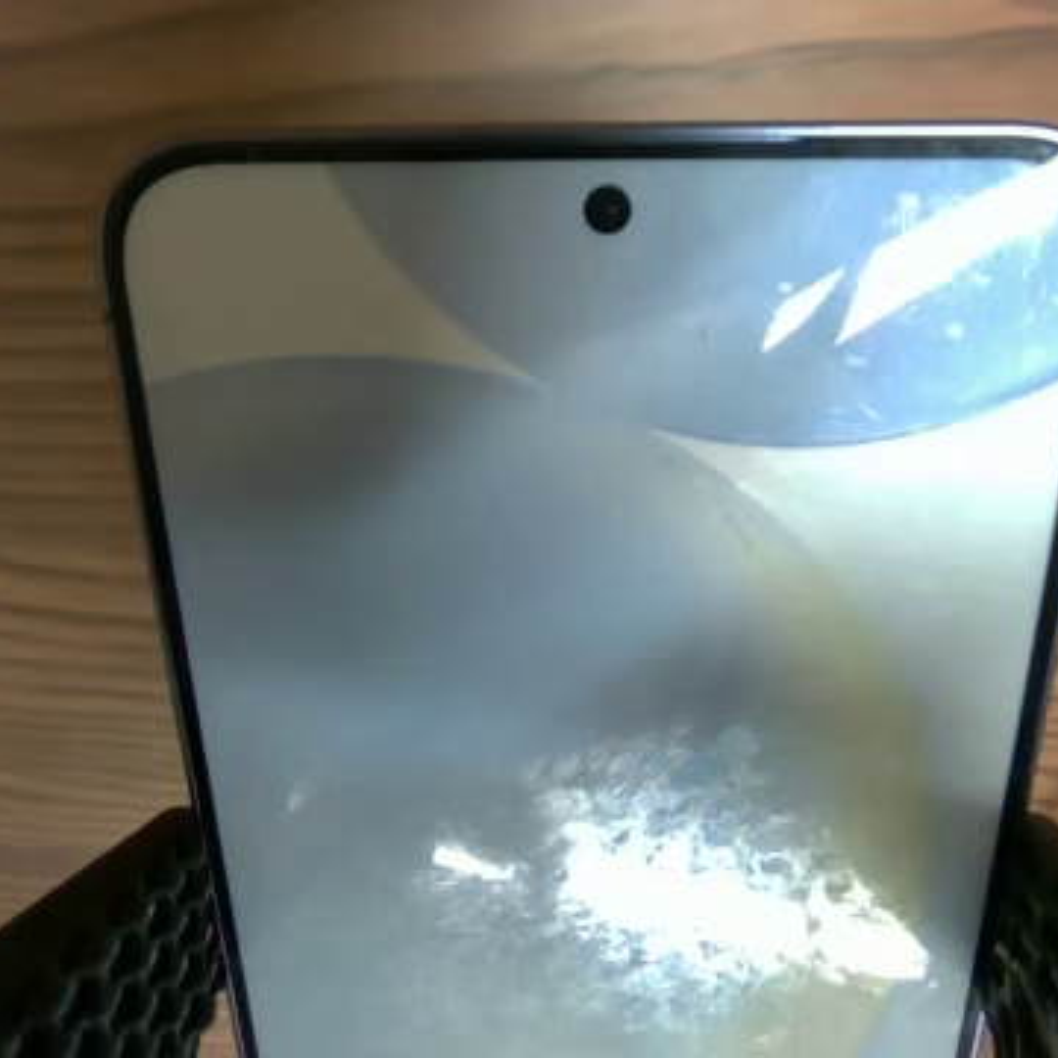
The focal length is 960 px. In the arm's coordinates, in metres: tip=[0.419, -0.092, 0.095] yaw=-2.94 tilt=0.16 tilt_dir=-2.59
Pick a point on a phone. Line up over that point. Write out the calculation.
Phone: at (618, 401)
Spot straight below the gripper: (569, 868)
Gap right in the image ~ 0.004 m
Gap up in the image ~ 0.048 m
Image right, in the arm's axes = (cos(yaw), sin(yaw)) = (cos(-2.94), sin(-2.94)) = (-0.980, -0.200)
Image up, in the arm's axes = (-sin(yaw), cos(yaw)) = (0.200, -0.980)
Move = gap right * image right + gap up * image up = 0.004 * (-0.980, -0.200) + 0.048 * (0.200, -0.980) = (0.006, -0.048) m
New position = tip + move = (0.419, -0.092) + (0.006, -0.048) = (0.425, -0.140) m
Length of the move = sqrt(0.006**2 + (-0.048)**2) = 0.048 m
Lined up before moving (within 0.02 m)? 0.048 >= 0.02, so no
